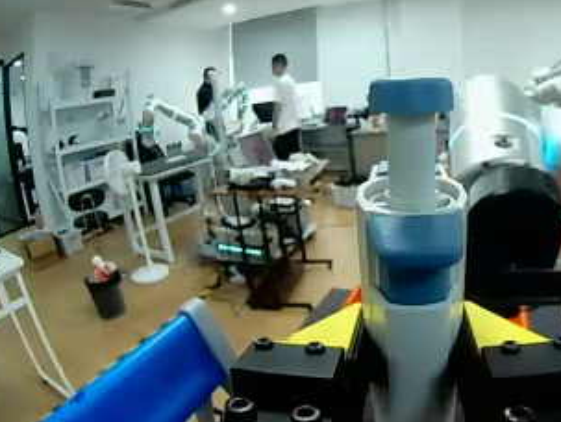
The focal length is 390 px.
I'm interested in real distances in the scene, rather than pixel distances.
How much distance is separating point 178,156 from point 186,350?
3.455m

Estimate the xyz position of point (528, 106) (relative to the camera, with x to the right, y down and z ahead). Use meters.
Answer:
(0.253, -0.107, 0.337)

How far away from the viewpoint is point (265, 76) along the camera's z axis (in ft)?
19.690

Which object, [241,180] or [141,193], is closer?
[241,180]

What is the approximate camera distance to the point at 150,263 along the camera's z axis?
9.961ft

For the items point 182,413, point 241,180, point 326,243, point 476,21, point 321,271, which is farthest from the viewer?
point 476,21

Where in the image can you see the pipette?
(410, 310)

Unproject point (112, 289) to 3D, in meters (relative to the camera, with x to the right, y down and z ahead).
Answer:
(-1.120, 0.517, 2.359)

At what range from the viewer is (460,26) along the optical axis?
4.261m

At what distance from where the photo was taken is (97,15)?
4.148 meters

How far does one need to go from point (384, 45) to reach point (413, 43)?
17.45 inches

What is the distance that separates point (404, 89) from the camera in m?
0.073

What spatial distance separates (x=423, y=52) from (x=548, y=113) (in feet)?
16.266

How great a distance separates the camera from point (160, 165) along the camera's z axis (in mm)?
3283

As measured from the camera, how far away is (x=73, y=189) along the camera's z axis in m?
3.975

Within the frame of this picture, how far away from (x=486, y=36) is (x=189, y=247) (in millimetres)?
4329

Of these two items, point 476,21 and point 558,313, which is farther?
point 476,21

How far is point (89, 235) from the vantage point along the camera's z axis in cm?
408.6
